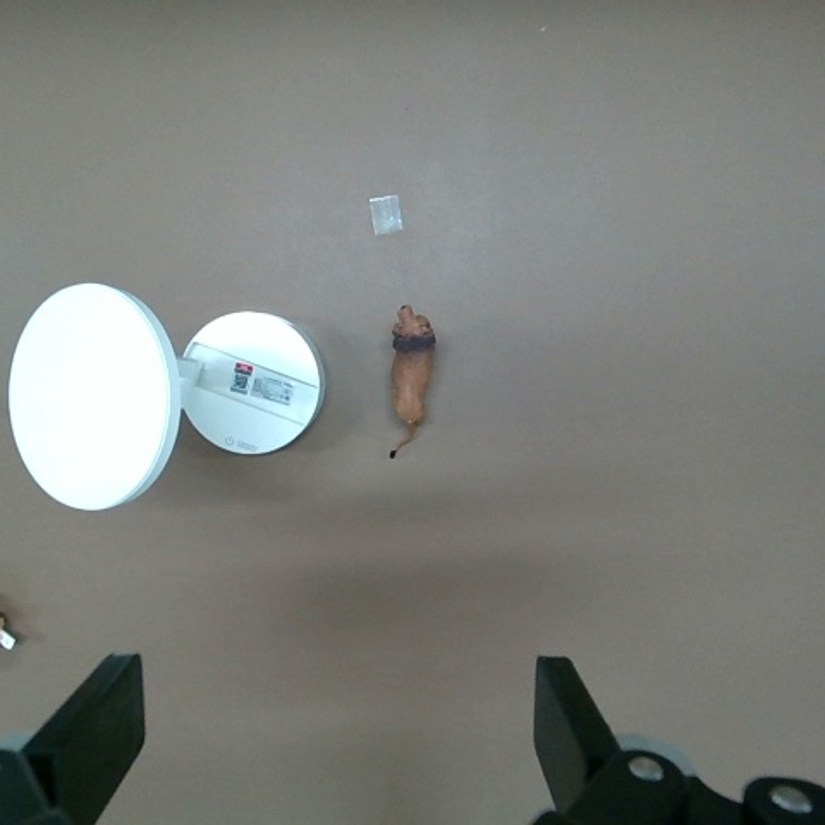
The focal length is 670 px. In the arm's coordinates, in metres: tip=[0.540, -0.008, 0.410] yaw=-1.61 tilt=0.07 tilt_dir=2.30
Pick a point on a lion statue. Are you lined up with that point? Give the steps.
Lion statue: at (411, 368)
Spot straight below the gripper: (398, 424)
Gap right in the picture ≈ 0.013 m
Gap up in the picture ≈ 0.052 m
Picture right, in the arm's axes = (cos(yaw), sin(yaw)) = (cos(-1.61), sin(-1.61)) = (-0.039, -0.999)
Picture up, in the arm's axes = (-sin(yaw), cos(yaw)) = (0.999, -0.039)
Move = gap right × picture right + gap up × picture up = 0.013 × (-0.039, -0.999) + 0.052 × (0.999, -0.039) = (0.051, -0.015) m
Goal = tip + move = (0.540, -0.008) + (0.051, -0.015) = (0.591, -0.023) m
Distance to move = √(0.051² + (-0.015)²) = 0.053 m
Lined up (within 0.02 m)? 0.053 ≥ 0.02, so no
